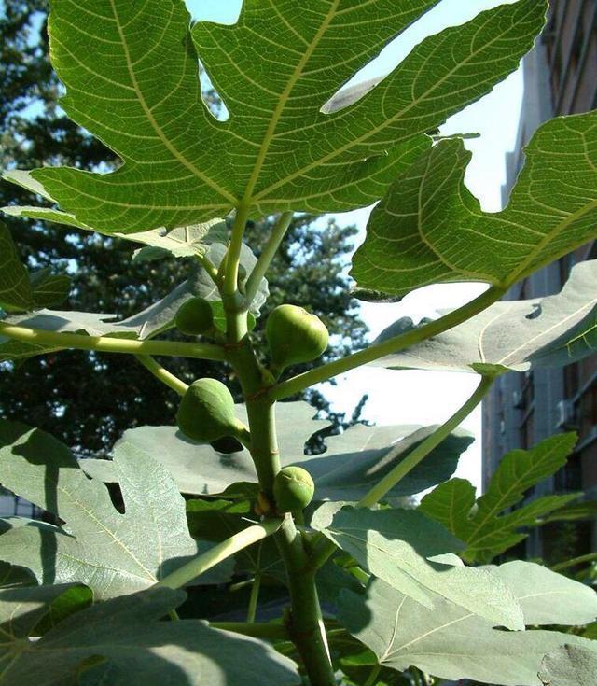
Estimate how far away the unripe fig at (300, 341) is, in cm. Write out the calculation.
Edge pixels: (283, 304), (283, 370)
True size ≈ 4.8 cm
Size in the image = 370 - 304 = 66 px
Focal length ≈ 800 px
Distance = focal length * true size / size in the image = 800 * 4.8 / 66 = 58.2 cm
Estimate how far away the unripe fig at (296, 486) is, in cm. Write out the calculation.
Edge pixels: (293, 466), (293, 512)
True size ≈ 3.2 cm
Size in the image = 512 - 466 = 46 px
Distance = focal length * true size / size in the image = 800 * 3.2 / 46 = 55.7 cm
